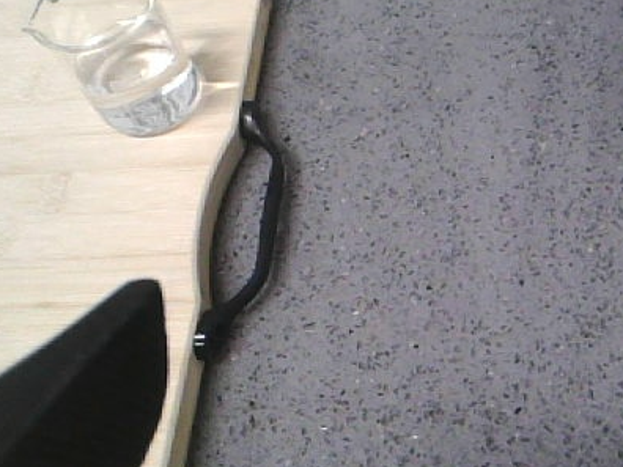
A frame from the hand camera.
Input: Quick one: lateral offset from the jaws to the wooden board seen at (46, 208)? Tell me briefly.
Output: Just about 15.1cm left.
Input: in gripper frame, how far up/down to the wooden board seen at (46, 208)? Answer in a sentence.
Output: Go 7.3cm down.
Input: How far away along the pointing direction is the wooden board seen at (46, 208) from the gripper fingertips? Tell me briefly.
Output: Looks like 18.6cm.
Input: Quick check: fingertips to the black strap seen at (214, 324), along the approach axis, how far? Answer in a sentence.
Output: The black strap seen at (214, 324) is 14.0cm ahead.
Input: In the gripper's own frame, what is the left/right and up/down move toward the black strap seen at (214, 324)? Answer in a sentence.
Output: Go 7.5cm left and 9.7cm down.
